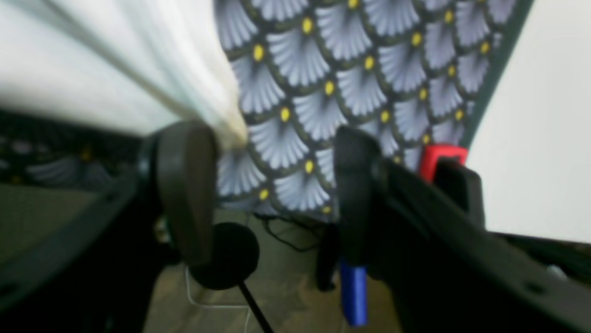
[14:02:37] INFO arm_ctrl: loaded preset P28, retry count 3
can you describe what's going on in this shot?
two dark, blurry gripper fingers reach in over a surface with a grey fan pattern and yellow dots, with white fabric bunched at the upper left. there's a red and black object near the right edge of the pattern and a plain white area beyond it. below you can see a brownish floor with a round black object, some thin cords and something blue.
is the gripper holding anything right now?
nothing looks clamped between the fingers, though some white fabric is right by the left one.
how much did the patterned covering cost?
can't tell from the photo
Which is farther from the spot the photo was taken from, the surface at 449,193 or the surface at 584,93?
surface at 584,93
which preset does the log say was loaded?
the log says preset P28 was loaded.
